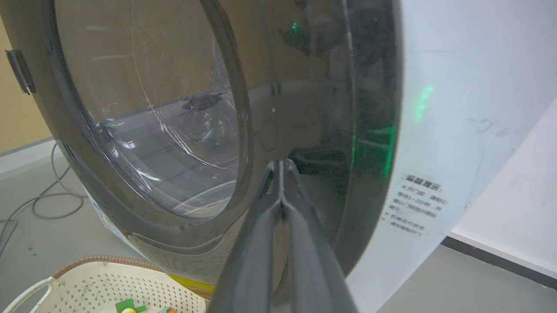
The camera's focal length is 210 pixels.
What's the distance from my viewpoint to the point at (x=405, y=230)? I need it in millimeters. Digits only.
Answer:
167
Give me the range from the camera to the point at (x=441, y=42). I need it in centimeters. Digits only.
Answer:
11.0
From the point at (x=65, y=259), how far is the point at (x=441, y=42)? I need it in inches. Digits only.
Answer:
32.4
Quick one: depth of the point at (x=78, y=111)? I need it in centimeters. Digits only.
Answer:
30.2
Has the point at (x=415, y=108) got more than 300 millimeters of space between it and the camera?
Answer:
no
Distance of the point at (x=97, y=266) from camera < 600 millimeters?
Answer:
yes
